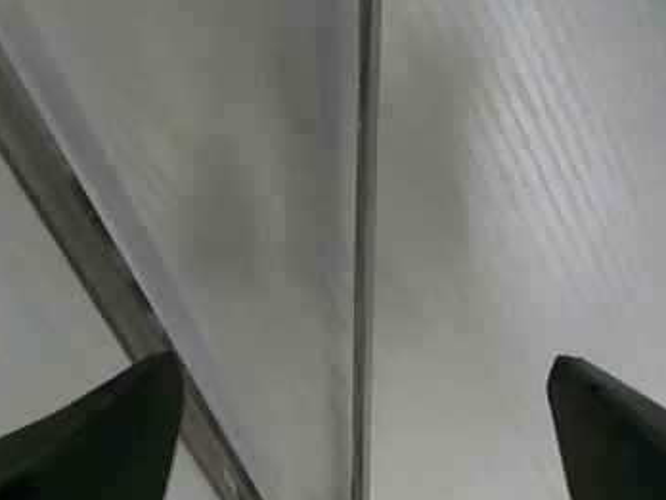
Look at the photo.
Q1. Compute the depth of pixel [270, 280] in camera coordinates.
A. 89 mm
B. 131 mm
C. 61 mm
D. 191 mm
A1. D

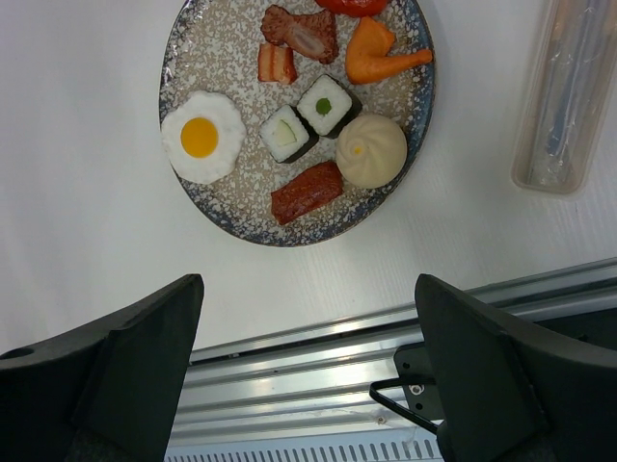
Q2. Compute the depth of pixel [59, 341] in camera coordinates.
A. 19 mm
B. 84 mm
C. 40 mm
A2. B

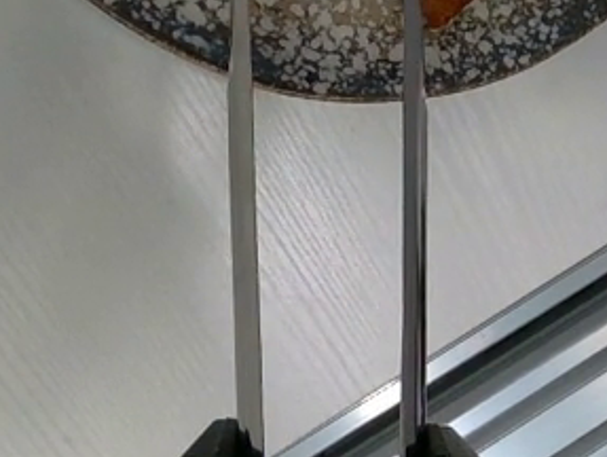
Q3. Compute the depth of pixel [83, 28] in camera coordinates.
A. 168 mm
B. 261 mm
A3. B

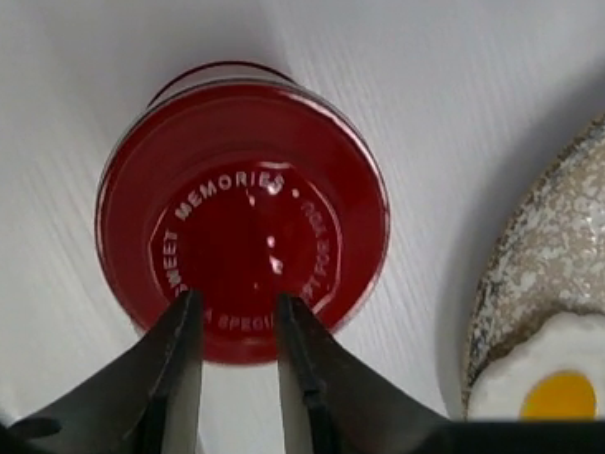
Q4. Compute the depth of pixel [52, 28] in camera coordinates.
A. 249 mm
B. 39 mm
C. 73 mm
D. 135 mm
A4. A

